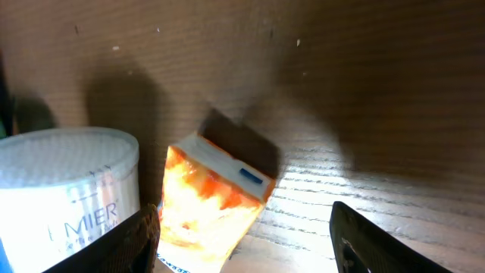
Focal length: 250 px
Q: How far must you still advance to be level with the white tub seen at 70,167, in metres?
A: The white tub seen at 70,167 is 0.028 m ahead.
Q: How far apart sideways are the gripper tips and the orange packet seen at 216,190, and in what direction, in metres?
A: Looks like 0.010 m left.
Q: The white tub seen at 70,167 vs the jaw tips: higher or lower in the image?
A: The white tub seen at 70,167 is higher in the image.
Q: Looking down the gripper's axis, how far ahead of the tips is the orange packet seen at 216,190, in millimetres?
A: It's 16 mm.
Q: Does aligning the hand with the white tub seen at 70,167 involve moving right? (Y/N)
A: N
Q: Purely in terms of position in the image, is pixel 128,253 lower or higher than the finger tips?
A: Pixel 128,253 is lower in the image.
